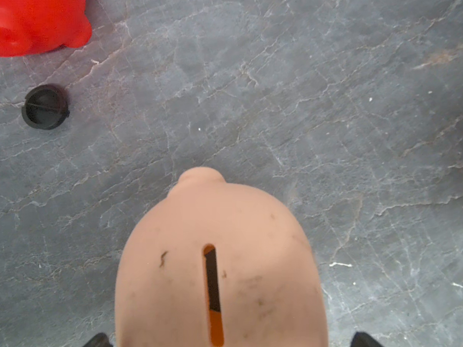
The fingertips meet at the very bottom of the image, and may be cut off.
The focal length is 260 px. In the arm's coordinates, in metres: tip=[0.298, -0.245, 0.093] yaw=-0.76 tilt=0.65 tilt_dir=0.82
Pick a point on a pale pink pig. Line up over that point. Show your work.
Pale pink pig: at (218, 281)
Spot straight below the gripper: (230, 340)
Offset right in the picture ≈ -0.004 m
Offset up in the picture ≈ 0.021 m
Picture right, in the arm's axes = (cos(yaw), sin(yaw)) = (cos(-0.76), sin(-0.76)) = (0.725, -0.689)
Picture up, in the arm's axes = (-sin(yaw), cos(yaw)) = (0.689, 0.725)
Move = offset right × picture right + offset up × picture up = -0.004 × (0.725, -0.689) + 0.021 × (0.689, 0.725) = (0.012, 0.018) m
New position = tip + move = (0.298, -0.245) + (0.012, 0.018) = (0.310, -0.227) m
Length of the move = √(0.012² + 0.018²) = 0.022 m
Lined up before moving (within 0.02 m)? 0.022 ≥ 0.02, so no
